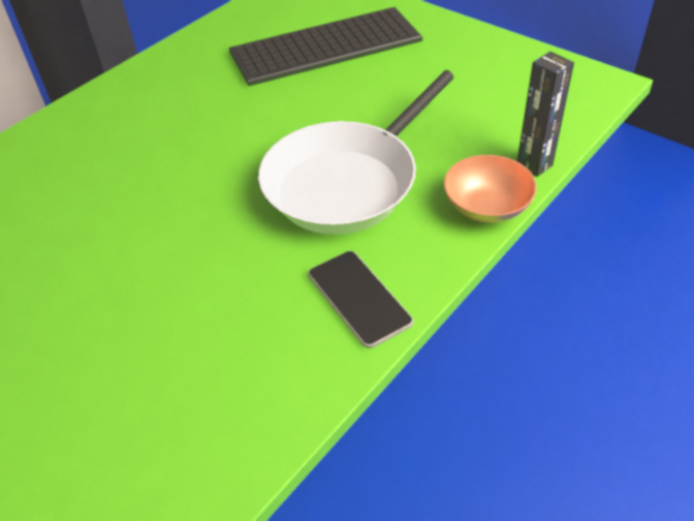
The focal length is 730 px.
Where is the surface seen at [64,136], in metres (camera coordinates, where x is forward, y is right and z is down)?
(1.281, -0.492, -0.215)

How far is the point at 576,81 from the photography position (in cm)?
132.6

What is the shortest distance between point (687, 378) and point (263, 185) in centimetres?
121.4

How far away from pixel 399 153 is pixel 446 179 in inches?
4.14

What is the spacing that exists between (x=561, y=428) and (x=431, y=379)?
32.2 centimetres

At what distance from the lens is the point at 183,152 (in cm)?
123.7

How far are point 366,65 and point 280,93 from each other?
0.178 m

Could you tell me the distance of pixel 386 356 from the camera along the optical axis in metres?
0.935

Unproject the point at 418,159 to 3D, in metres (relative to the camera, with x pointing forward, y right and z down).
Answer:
(1.196, 0.118, -0.165)

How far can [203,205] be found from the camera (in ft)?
3.758

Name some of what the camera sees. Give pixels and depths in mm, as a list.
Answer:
- keyboard [323, 46]: 1416 mm
- bowl [490, 188]: 1134 mm
- pan [343, 171]: 1179 mm
- phone [360, 299]: 991 mm

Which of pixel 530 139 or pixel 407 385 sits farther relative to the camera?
pixel 407 385

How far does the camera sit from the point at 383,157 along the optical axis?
3.889ft

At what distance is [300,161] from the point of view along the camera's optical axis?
1.198 m

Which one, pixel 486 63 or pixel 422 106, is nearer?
pixel 422 106

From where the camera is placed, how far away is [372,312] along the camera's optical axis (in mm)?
974

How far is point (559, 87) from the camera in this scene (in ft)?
3.412

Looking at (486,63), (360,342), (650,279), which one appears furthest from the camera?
(650,279)
